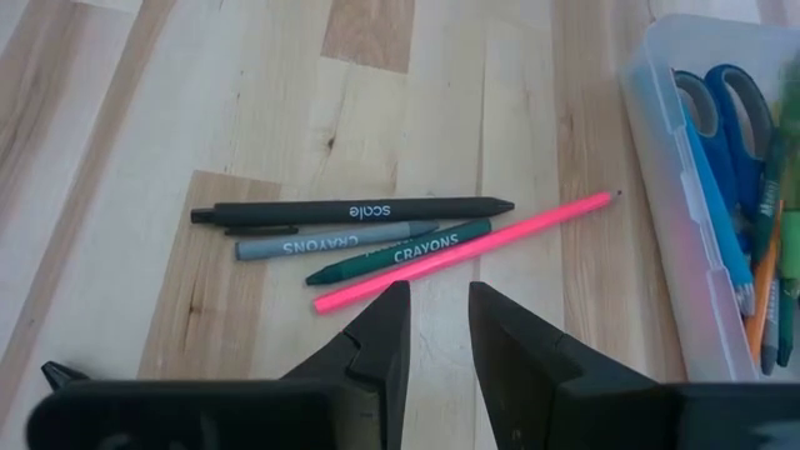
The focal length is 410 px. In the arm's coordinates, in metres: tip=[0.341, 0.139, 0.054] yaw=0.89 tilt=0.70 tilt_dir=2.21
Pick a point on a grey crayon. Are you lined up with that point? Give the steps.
Grey crayon: at (338, 244)
Going straight down, the gripper lands at: (390, 321)
Error right in the picture ≈ -0.024 m
Error up in the picture ≈ 0.032 m
Picture right, in the arm's axes = (cos(yaw), sin(yaw)) = (cos(0.89), sin(0.89)) = (0.629, 0.777)
Picture up, in the arm's axes = (-sin(yaw), cos(yaw)) = (-0.777, 0.629)
Move = error right · picture right + error up · picture up = -0.024 · (0.629, 0.777) + 0.032 · (-0.777, 0.629) = (-0.040, 0.001) m
New position = tip + move = (0.341, 0.139) + (-0.040, 0.001) = (0.301, 0.140) m
Distance to move = √((-0.040)² + 0.001²) = 0.040 m
Lined up (within 0.02 m)? 0.040 ≥ 0.02, so no
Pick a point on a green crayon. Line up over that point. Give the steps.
Green crayon: at (400, 254)
Going straight down, the gripper lands at: (390, 321)
Error right in the picture ≈ 0.003 m
Error up in the picture ≈ 0.028 m
Picture right, in the arm's axes = (cos(yaw), sin(yaw)) = (cos(0.89), sin(0.89)) = (0.629, 0.777)
Picture up, in the arm's axes = (-sin(yaw), cos(yaw)) = (-0.777, 0.629)
Move = error right · picture right + error up · picture up = 0.003 · (0.629, 0.777) + 0.028 · (-0.777, 0.629) = (-0.020, 0.020) m
New position = tip + move = (0.341, 0.139) + (-0.020, 0.020) = (0.321, 0.159) m
Distance to move = √((-0.020)² + 0.020²) = 0.028 m
Lined up to begin with (within 0.02 m)? 0.028 ≥ 0.02, so no
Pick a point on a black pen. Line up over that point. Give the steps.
Black pen: at (350, 209)
Going straight down, the gripper lands at: (390, 321)
Error right in the picture ≈ -0.020 m
Error up in the picture ≈ 0.047 m
Picture right, in the arm's axes = (cos(yaw), sin(yaw)) = (cos(0.89), sin(0.89)) = (0.629, 0.777)
Picture up, in the arm's axes = (-sin(yaw), cos(yaw)) = (-0.777, 0.629)
Move = error right · picture right + error up · picture up = -0.020 · (0.629, 0.777) + 0.047 · (-0.777, 0.629) = (-0.049, 0.014) m
New position = tip + move = (0.341, 0.139) + (-0.049, 0.014) = (0.292, 0.153) m
Distance to move = √((-0.049)² + 0.014²) = 0.051 m
Lined up to begin with (within 0.02 m)? 0.051 ≥ 0.02, so no
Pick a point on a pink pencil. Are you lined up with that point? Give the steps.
Pink pencil: at (469, 250)
Going straight down, the gripper lands at: (390, 321)
Error right in the picture ≈ 0.036 m
Error up in the picture ≈ 0.032 m
Picture right, in the arm's axes = (cos(yaw), sin(yaw)) = (cos(0.89), sin(0.89)) = (0.629, 0.777)
Picture up, in the arm's axes = (-sin(yaw), cos(yaw)) = (-0.777, 0.629)
Move = error right · picture right + error up · picture up = 0.036 · (0.629, 0.777) + 0.032 · (-0.777, 0.629) = (-0.002, 0.048) m
New position = tip + move = (0.341, 0.139) + (-0.002, 0.048) = (0.339, 0.187) m
Distance to move = √((-0.002)² + 0.048²) = 0.048 m
Lined up (within 0.02 m)? 0.048 ≥ 0.02, so no
